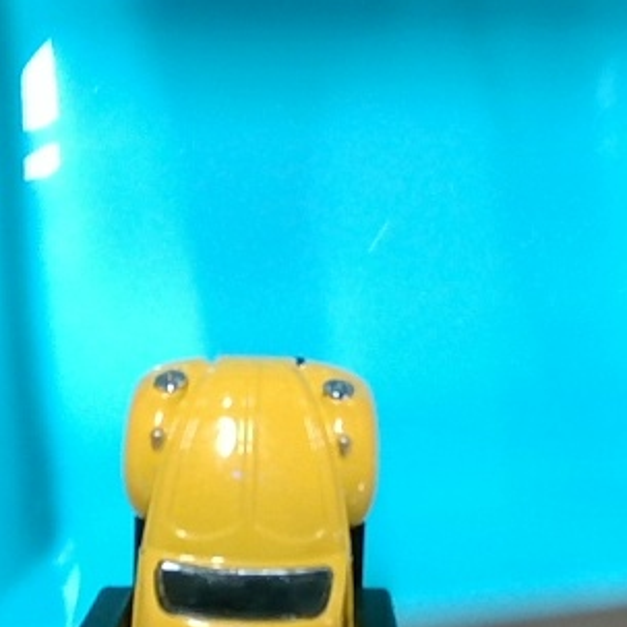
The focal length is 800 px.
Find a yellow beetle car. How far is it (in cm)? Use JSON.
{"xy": [251, 452], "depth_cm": 14.6}
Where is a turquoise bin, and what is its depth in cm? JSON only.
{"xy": [547, 137], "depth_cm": 34.9}
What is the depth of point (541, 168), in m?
0.348
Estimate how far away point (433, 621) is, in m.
0.337
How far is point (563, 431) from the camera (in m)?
0.347
